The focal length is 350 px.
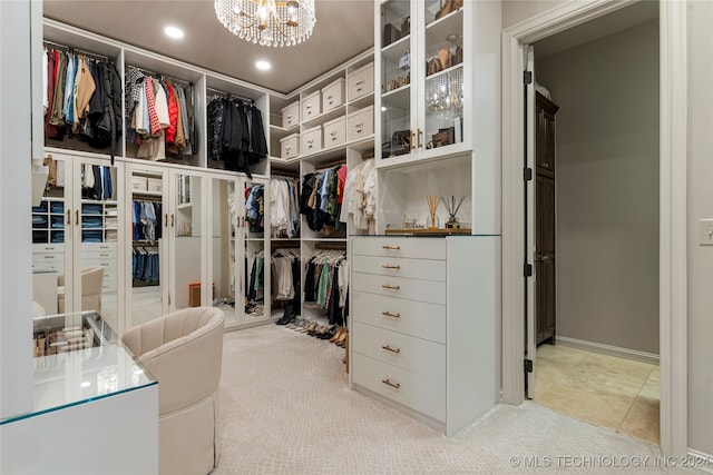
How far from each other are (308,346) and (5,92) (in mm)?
3031

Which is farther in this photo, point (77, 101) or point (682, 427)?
point (77, 101)

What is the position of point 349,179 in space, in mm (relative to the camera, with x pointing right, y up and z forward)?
(-69, 550, 3291)

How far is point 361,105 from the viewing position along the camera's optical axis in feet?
11.6

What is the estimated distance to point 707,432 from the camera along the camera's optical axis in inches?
61.6

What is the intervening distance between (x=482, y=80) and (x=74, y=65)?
3.28 metres

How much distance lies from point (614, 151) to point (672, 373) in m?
2.14

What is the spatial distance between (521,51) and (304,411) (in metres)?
2.58

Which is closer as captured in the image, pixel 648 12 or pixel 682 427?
pixel 682 427

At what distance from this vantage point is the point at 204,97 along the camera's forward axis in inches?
143

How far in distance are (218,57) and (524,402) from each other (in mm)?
3891

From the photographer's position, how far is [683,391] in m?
1.60

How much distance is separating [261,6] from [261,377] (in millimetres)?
2523

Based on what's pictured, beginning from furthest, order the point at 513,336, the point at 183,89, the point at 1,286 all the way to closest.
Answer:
the point at 183,89 > the point at 513,336 > the point at 1,286

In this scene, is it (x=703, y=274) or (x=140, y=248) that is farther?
(x=140, y=248)

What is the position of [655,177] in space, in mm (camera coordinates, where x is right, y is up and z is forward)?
(2449, 493, 2838)

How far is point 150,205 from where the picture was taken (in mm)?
3344

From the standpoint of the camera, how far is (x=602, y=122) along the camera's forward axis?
312cm

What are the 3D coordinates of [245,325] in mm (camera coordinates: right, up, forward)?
(-1270, -1008, 3971)

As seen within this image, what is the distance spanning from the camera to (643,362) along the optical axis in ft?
9.53

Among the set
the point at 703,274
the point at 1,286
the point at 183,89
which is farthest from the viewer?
the point at 183,89

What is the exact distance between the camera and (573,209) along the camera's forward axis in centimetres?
330

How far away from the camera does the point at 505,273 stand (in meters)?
2.17
